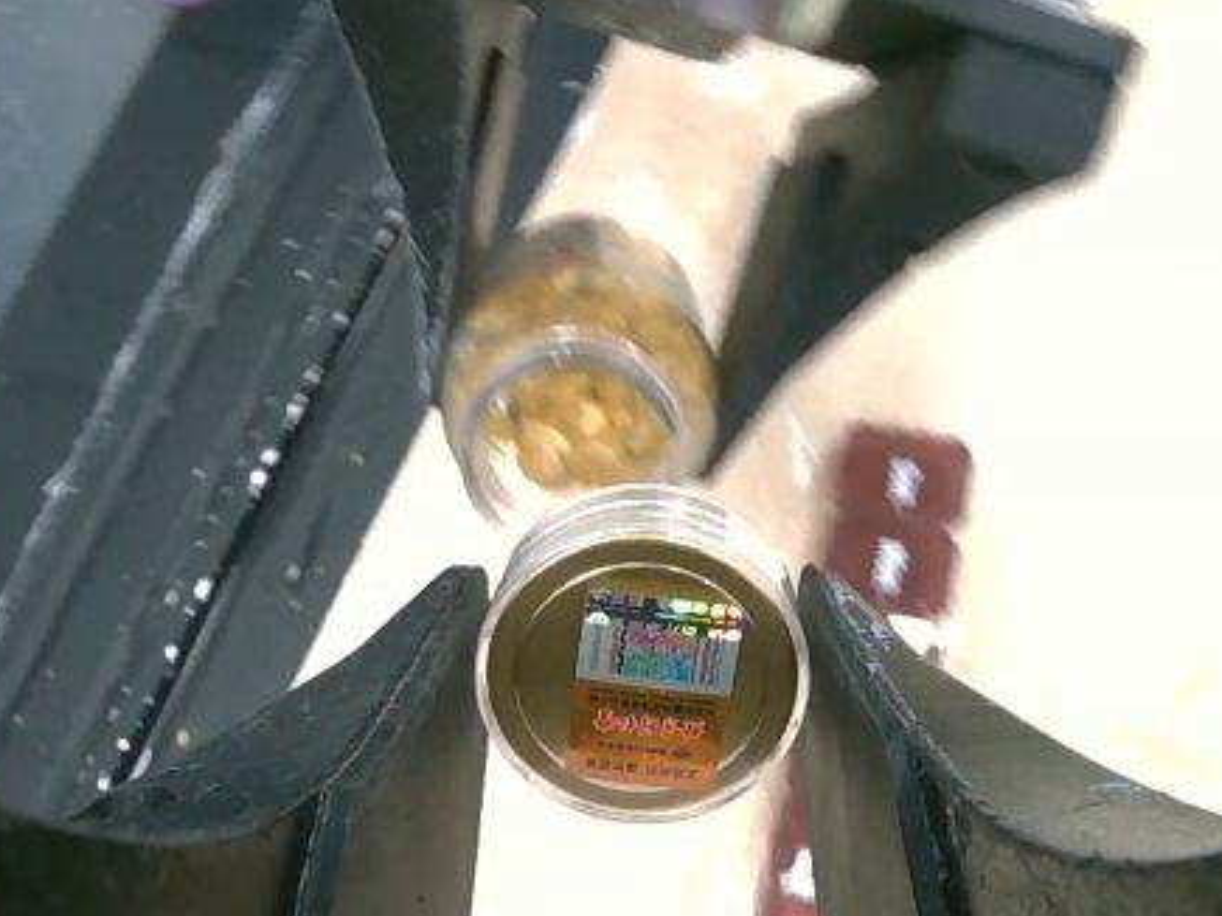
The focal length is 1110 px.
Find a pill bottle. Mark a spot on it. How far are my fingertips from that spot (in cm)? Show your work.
Where the fingertips would meet: at (646, 594), depth: about 14.9 cm
Pill bottle: at (644, 656), depth: about 12.8 cm
Forward = object depth - fingertip depth = 12.8 - 14.9 = -2.1 cm
Right of the fingertips: about 0.0 cm
Down from the fingertips: about 0.5 cm
Distance = sqrt(forward^2 + right^2 + down^2) = sqrt((-2.1)^2 + 0.0^2 + 0.5^2) = 2.2 cm
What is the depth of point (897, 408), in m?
0.364
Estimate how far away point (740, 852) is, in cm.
35.0
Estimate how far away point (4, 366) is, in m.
0.380
